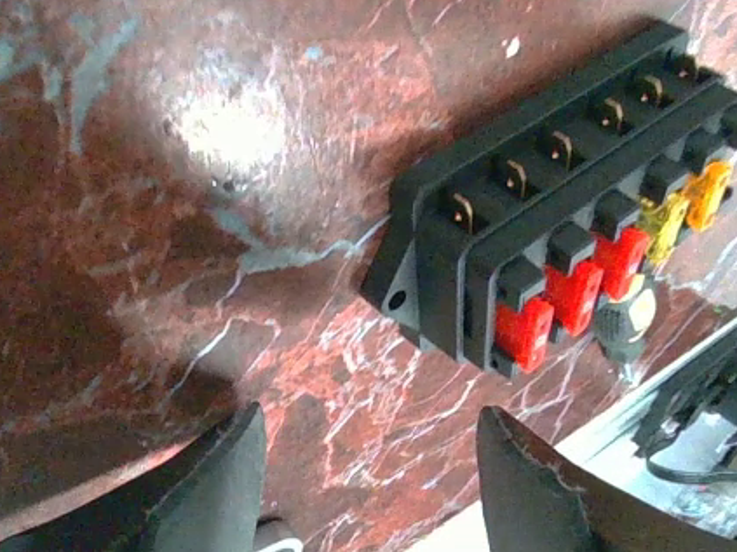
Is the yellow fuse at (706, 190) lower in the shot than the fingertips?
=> No.
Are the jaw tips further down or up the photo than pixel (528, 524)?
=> In the photo, the jaw tips appear further up.
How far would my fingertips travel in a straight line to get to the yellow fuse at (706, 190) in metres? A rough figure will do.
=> The fingertips are 0.10 metres from the yellow fuse at (706, 190).
